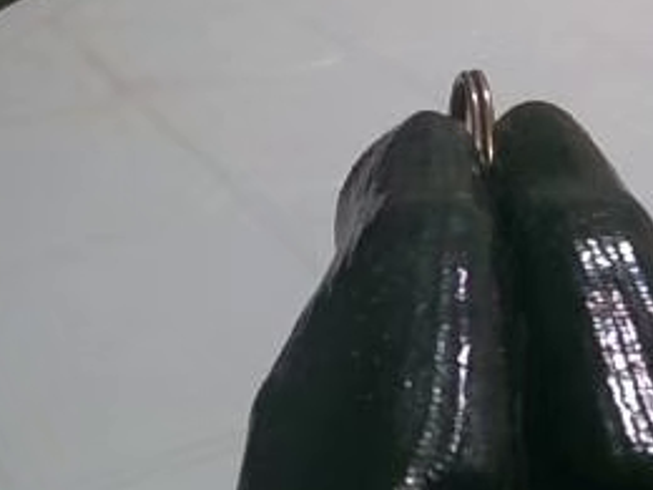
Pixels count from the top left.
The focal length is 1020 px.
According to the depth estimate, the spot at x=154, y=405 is 29.4 cm from the camera.
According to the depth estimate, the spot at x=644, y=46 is 50.6 cm from the camera.
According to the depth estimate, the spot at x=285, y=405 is 6.5 cm from the camera.
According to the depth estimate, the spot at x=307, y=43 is 51.4 cm from the camera.
